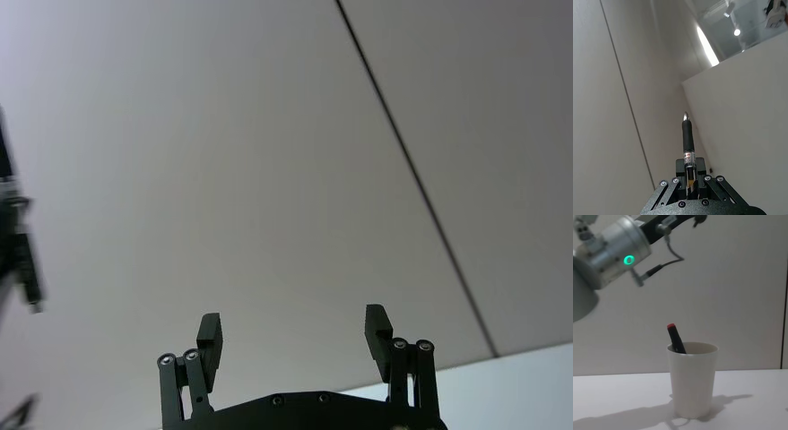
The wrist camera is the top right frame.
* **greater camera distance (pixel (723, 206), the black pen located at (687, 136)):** black pen located at (687, 136)
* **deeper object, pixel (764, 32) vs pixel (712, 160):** pixel (764, 32)
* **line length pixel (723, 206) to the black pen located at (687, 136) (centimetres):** 8
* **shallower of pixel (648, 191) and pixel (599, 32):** pixel (648, 191)
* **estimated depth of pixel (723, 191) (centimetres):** 14
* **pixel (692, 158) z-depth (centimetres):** 16
